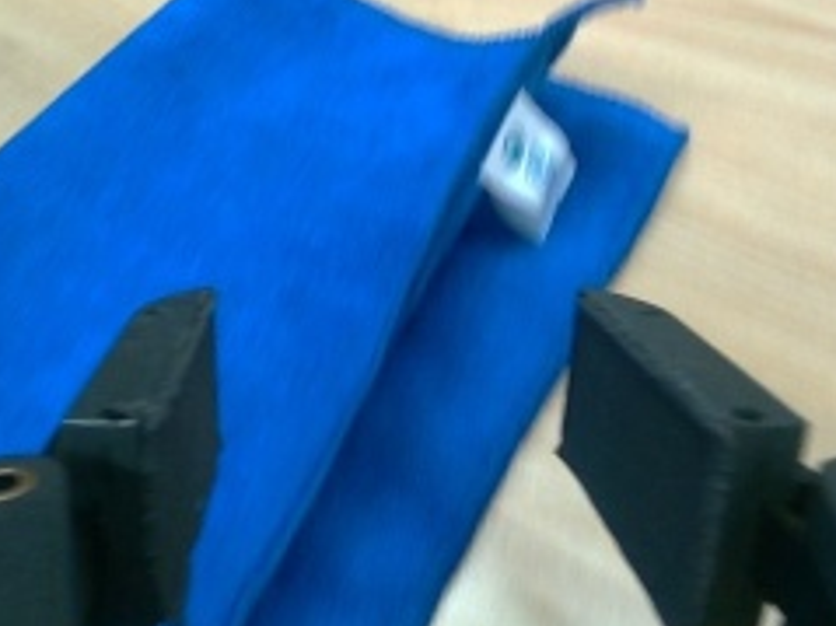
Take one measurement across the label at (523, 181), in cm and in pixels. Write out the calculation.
Physical span ≈ 2.2 cm
Edge pixels: (505, 218), (552, 125)
Apparent span = √((552 − 505)² + (218 − 125)²) = 104 px
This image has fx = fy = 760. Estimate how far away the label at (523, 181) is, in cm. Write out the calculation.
Distance = focal length × physical span / apparent span = 760 × 2.2 / 104 = 16.1 cm
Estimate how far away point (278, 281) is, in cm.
17.7
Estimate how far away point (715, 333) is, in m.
0.162
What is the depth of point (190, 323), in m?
0.090
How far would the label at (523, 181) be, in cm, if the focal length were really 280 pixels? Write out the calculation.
Distance = focal length × physical span / apparent span = 280 × 2.2 / 104 = 5.9 cm
